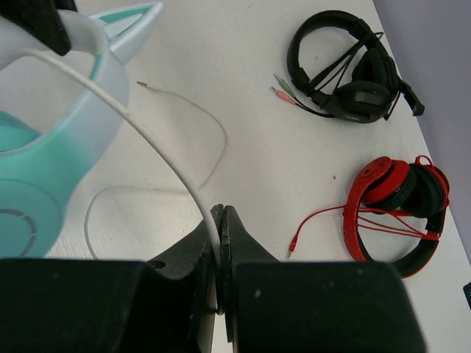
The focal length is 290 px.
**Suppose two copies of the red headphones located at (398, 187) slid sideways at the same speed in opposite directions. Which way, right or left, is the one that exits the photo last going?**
Left

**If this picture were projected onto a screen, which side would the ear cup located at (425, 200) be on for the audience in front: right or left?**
Right

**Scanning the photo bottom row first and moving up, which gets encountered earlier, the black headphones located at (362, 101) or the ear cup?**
The ear cup

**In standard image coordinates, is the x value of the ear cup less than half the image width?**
No

